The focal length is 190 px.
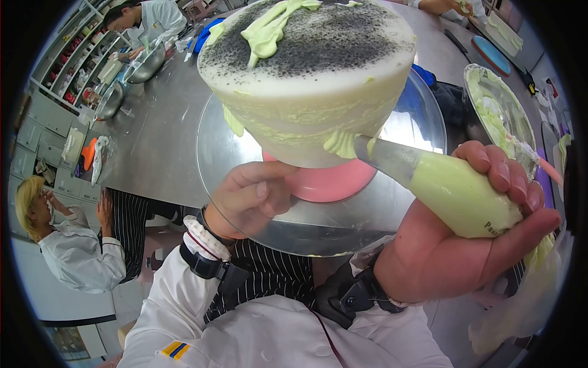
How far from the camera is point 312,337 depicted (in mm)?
212

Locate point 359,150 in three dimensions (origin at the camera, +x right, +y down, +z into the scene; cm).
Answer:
(4.2, -2.4, 11.2)

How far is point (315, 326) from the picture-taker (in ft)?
0.766

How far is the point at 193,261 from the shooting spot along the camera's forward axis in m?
0.229

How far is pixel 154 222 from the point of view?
1.258 metres

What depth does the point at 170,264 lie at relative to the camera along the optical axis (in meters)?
0.230

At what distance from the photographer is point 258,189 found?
0.589 feet

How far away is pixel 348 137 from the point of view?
10.8cm

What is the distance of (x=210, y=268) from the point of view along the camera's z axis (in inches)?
9.14

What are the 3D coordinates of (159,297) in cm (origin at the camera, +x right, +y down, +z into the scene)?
(-21.1, 17.2, 20.5)

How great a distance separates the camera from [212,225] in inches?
8.98

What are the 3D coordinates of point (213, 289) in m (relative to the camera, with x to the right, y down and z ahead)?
(-0.130, 0.165, 0.256)
